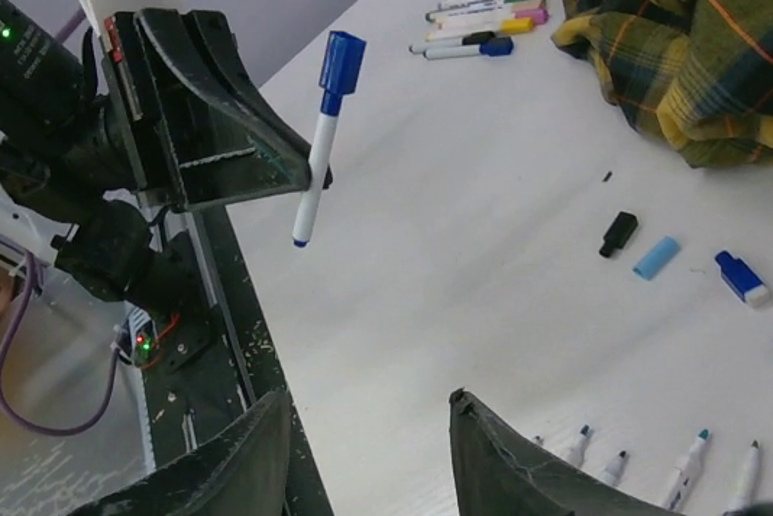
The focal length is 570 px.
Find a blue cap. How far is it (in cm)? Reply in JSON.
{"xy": [342, 61], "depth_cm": 23.6}
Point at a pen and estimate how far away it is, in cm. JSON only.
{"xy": [689, 467], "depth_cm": 31.2}
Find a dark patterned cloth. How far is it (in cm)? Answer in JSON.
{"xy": [725, 71], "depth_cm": 29.4}
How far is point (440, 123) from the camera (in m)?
0.55
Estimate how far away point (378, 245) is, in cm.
52.5
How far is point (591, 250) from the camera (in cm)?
41.0
